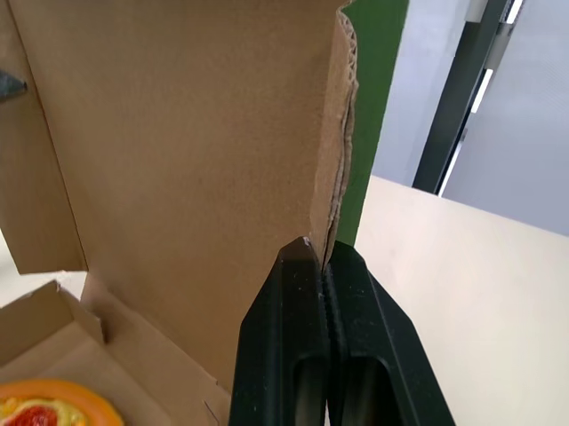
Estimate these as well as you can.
the spot at pixel (549, 114) further than 230 mm from cam
(A) No
(B) Yes
-> B
The spot at pixel (56, 256) — depth?
(A) 271 mm
(B) 141 mm
(C) 74 mm
-> A
Need to know the nearer one: the spot at pixel (266, 85) or the spot at pixel (145, 141).
(A) the spot at pixel (145, 141)
(B) the spot at pixel (266, 85)
-> B
